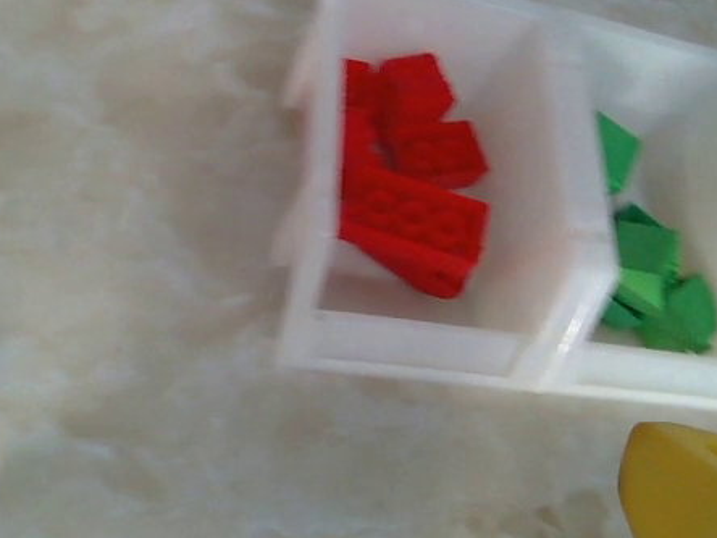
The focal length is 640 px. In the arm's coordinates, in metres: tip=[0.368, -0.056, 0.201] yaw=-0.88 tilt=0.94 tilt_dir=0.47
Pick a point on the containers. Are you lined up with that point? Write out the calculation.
Containers: pixel (415, 353)
Where the gripper would land if lowered vertically: (165, 497)
Gap right in the image ≈ 0.094 m
Gap up in the image ≈ 0.057 m
Image right, in the arm's axes = (cos(yaw), sin(yaw)) = (cos(-0.88), sin(-0.88)) = (0.637, -0.771)
Image up, in the arm's axes = (-sin(yaw), cos(yaw)) = (0.771, 0.637)
Move = gap right · image right + gap up · image up = 0.094 · (0.637, -0.771) + 0.057 · (0.771, 0.637) = (0.104, -0.036) m
Goal = tip + move = (0.368, -0.056) + (0.104, -0.036) = (0.472, -0.092) m
Distance to move = √(0.104² + (-0.036)²) = 0.110 m
Lined up (within 0.02 m)? 0.110 ≥ 0.02, so no
